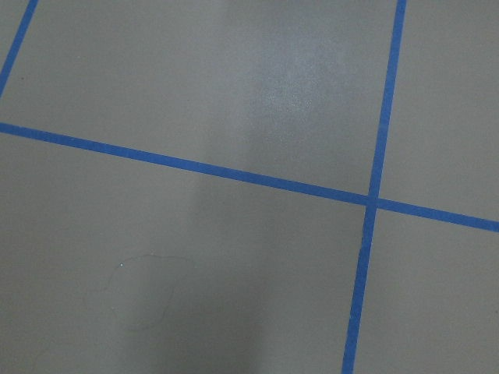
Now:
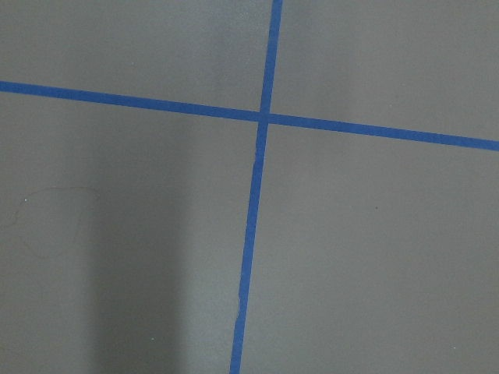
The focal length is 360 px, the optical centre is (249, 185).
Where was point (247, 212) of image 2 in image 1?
[351, 301]
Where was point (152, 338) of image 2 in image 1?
out of view
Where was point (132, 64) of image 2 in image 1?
[245, 140]
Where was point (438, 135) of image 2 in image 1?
out of view
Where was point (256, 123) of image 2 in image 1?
[364, 207]
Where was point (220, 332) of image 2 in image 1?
out of view
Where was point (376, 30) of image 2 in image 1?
[488, 125]
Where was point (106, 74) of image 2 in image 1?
[218, 147]
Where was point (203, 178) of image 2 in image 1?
[305, 259]
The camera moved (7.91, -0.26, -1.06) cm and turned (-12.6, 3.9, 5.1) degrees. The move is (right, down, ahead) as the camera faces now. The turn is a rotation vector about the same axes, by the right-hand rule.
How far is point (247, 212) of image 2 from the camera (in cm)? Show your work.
In image 1: (351, 301)
Lens distortion: small
With the camera's turn undone = (351, 301) rotated by (12.6, -3.9, -5.1) degrees = (327, 209)
Disparity in x = 327 − 247 = 80 px
Pixels from centre = 327 − 249 = 78 px
Depth = (focal length × move right − pixels from centre × move ahead) ÷ disparity = (360 × 7.91 − 78 × (-1.06)) ÷ 80 = (2847.6 − (-82.68)) ÷ 80 = 2930.28 ÷ 80 = 36.6 cm
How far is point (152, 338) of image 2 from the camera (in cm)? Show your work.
In image 1: out of view, so can't triangulate
Depth ≈ 36.3 cm
